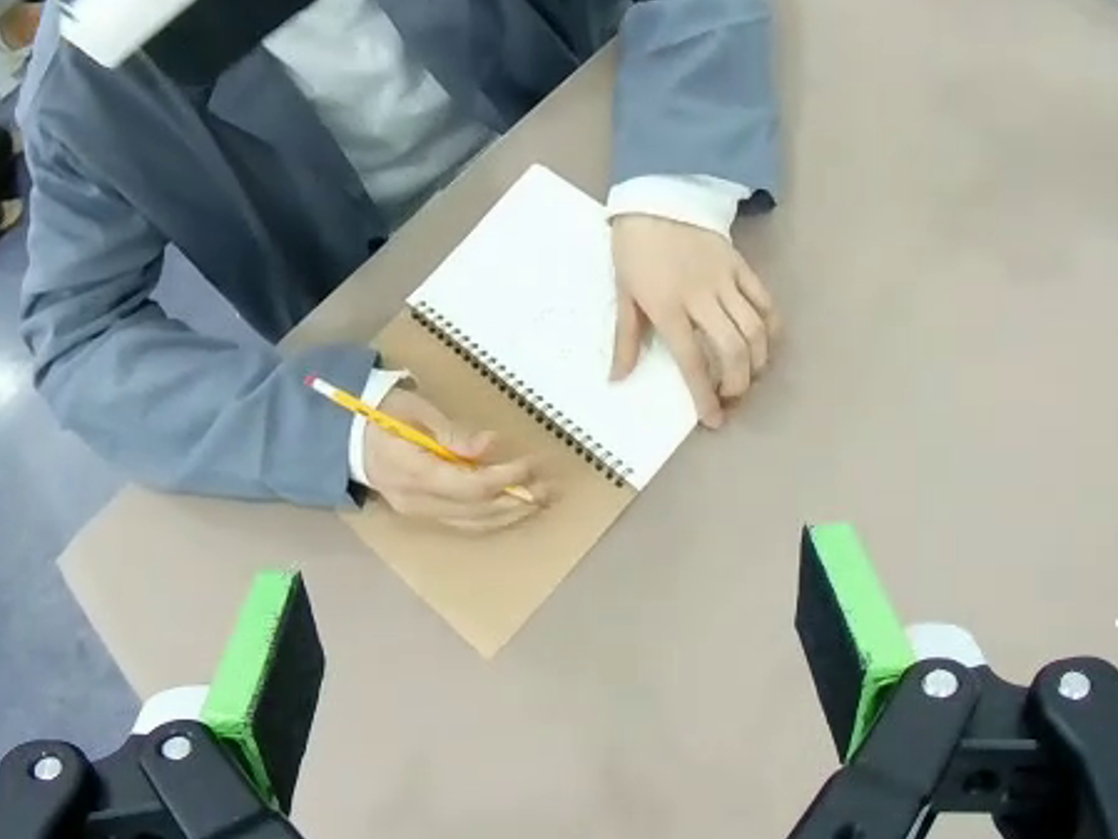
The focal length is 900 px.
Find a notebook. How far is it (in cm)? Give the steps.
Pixel: (509, 329)
Opposite edges: (404, 306), (627, 506)
Size in pixels = sqrt((627 - 404)**2 + (506 - 306)**2) = 300 px
Physical size ~ 20.4 cm
Distance from the camera = focal length * physical size / size in pixels = 900 * 20.4 / 300 = 61.2 cm
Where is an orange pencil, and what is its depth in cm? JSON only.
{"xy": [337, 397], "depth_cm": 53.7}
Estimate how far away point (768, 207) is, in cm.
59.0
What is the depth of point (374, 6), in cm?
62.2
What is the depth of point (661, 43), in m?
0.600
